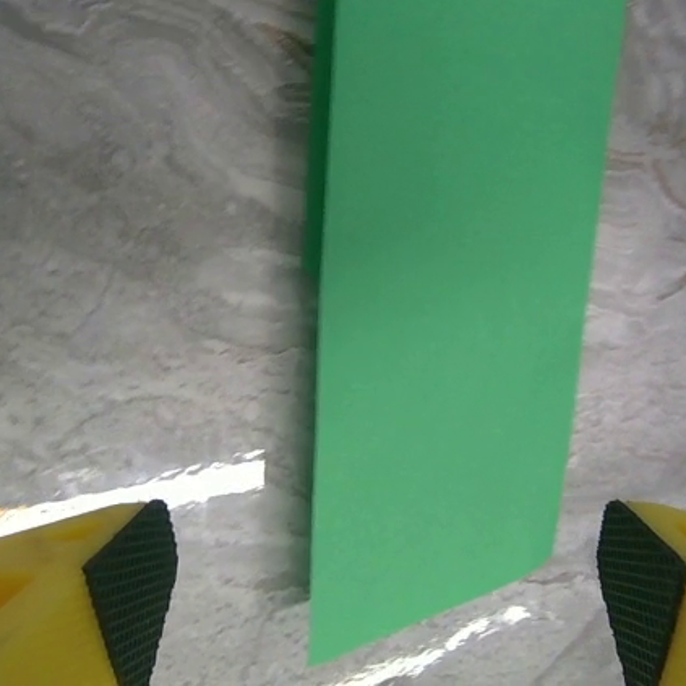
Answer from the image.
Q1. To center the green paper at (479,17) on the gripper's axis, what sideways and vertical motion is required in centimetres?
A1. Right by 2.2 centimeters, then up by 6.7 centimeters.

Q2. How far does the hand have to reach forward to get level with the green paper at (479,17) in centimetres?
A2. 9.9 centimeters.

